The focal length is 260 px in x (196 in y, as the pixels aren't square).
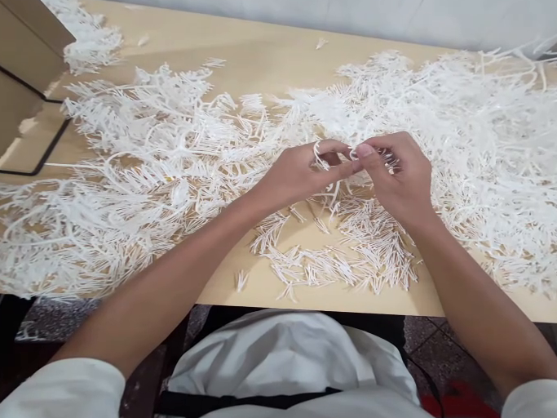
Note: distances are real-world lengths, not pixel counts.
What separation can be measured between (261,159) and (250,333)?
32.8 cm

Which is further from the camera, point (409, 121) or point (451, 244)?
point (409, 121)

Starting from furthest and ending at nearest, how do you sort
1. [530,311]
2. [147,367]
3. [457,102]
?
[147,367]
[457,102]
[530,311]

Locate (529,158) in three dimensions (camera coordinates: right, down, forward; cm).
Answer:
(35.0, -9.4, 32.5)

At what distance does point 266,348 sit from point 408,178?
352mm

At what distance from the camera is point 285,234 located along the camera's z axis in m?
0.326

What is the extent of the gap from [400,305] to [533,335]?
125 mm

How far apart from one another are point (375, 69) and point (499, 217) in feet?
1.203

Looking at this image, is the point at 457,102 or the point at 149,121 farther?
the point at 457,102

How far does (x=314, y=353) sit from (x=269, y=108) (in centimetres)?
45.8

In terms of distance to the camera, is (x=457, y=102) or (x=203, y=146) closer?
(x=203, y=146)

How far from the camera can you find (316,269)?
12.24 inches

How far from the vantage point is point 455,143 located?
35.2 cm

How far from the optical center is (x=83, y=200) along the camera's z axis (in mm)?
306

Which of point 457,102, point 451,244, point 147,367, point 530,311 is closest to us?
point 451,244

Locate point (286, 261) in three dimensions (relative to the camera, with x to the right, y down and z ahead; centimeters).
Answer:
(1.1, 8.4, 31.5)

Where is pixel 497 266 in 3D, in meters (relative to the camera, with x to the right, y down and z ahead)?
(0.289, 0.101, 0.316)

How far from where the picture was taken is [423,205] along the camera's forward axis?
0.829 feet

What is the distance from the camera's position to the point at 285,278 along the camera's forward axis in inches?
12.18

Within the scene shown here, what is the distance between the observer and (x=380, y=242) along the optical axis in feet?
1.051

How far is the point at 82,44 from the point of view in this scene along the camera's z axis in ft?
1.318

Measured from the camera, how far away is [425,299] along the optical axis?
0.303 metres

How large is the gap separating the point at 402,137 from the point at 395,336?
0.442 metres
